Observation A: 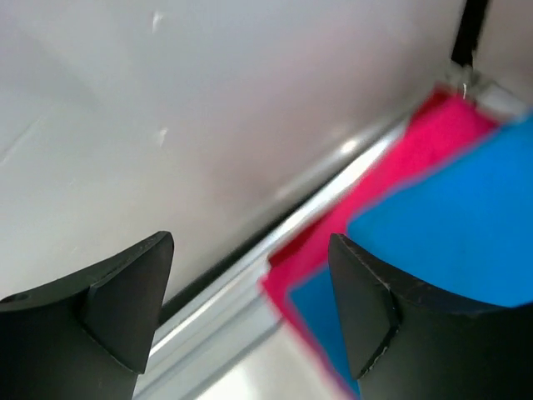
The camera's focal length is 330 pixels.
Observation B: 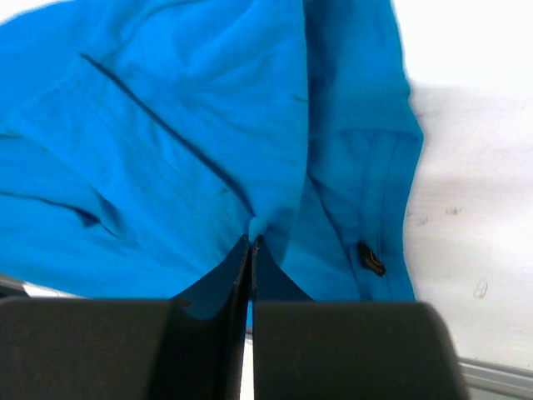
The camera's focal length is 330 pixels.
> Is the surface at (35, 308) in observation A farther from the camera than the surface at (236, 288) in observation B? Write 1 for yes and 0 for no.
0
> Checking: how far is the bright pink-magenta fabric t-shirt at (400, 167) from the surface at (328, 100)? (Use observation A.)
0.068 m.
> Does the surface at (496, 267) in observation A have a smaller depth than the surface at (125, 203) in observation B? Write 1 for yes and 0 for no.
1
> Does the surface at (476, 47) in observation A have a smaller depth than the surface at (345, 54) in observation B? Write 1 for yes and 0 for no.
0
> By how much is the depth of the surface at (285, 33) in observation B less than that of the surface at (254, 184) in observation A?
0.129 m.
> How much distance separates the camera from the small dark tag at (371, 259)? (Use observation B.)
0.180 m.
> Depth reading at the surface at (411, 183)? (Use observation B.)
0.156 m.
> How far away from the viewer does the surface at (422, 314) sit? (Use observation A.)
0.062 m.
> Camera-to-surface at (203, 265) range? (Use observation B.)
0.228 m.
